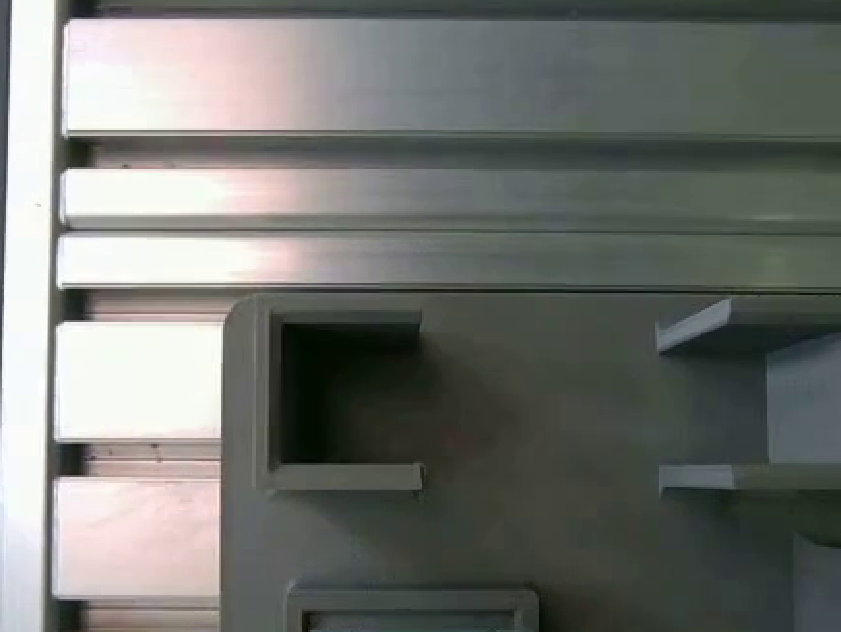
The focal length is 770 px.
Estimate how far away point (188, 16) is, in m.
0.203
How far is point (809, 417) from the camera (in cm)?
17.2
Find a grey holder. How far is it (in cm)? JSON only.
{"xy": [826, 361], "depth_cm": 16.5}
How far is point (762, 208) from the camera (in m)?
0.199
